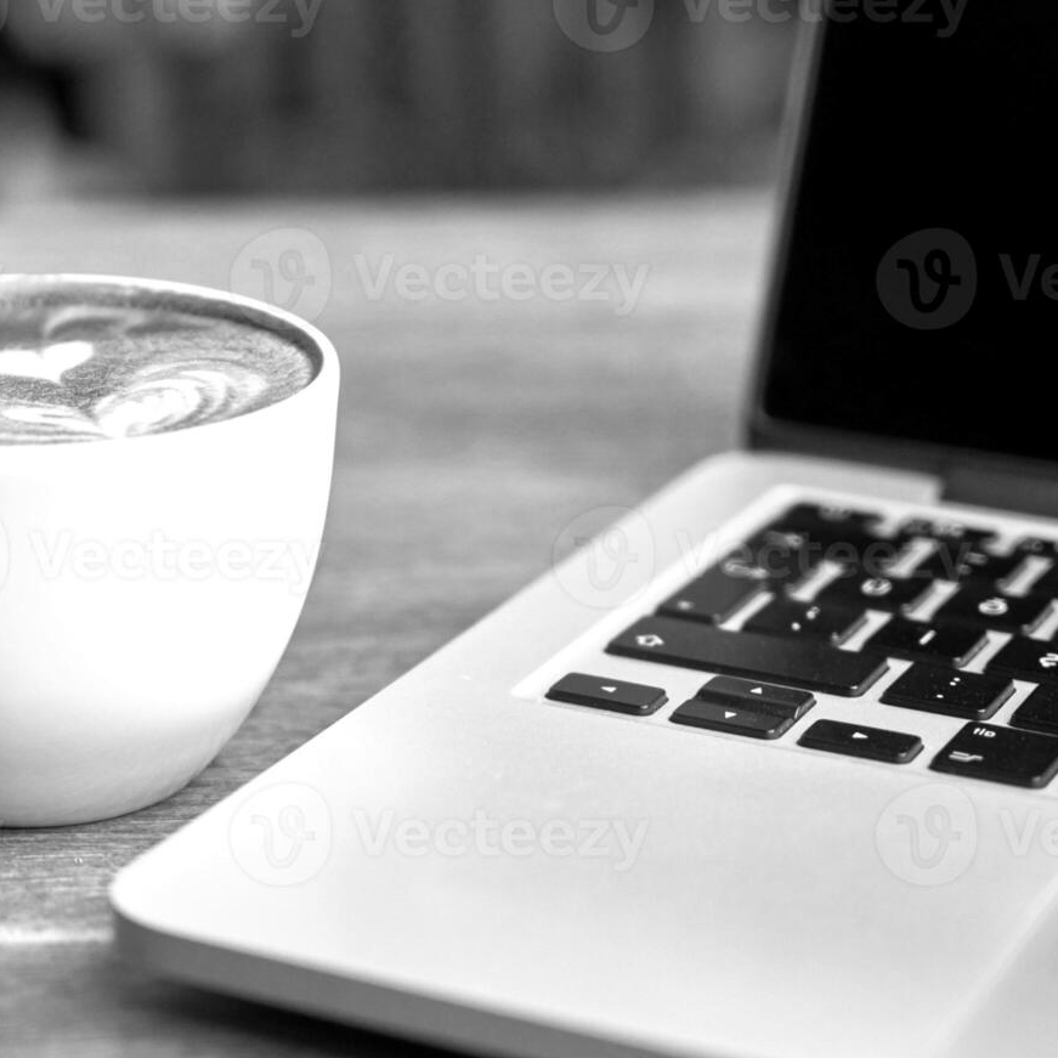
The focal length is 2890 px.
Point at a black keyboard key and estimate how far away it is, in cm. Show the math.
Pixel: (751, 655)
Opposite edges: (618, 638), (883, 673)
Span in pixels = sqrt((883 - 618)^2 + (673 - 638)^2) = 267 px
Physical span ≈ 4.2 cm
Distance = focal length * physical span / span in pixels = 2890 * 4.2 / 267 = 45.5 cm
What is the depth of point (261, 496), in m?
0.416
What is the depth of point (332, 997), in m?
0.369
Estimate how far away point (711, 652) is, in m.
0.457
